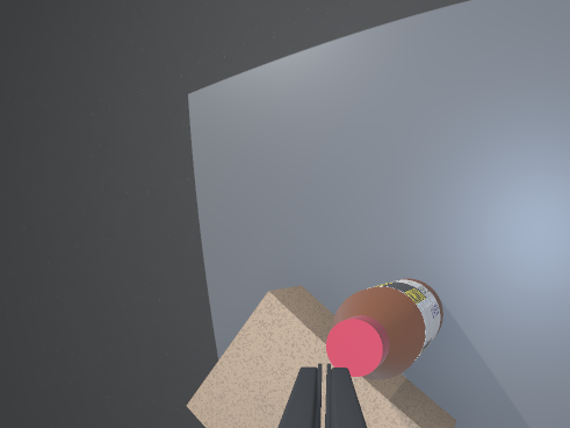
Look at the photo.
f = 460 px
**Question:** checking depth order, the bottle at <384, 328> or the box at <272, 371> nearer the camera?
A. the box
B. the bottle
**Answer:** B.

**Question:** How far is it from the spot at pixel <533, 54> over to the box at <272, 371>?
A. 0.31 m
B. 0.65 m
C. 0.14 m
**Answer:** A.

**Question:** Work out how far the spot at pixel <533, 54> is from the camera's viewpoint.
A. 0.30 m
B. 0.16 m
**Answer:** A.

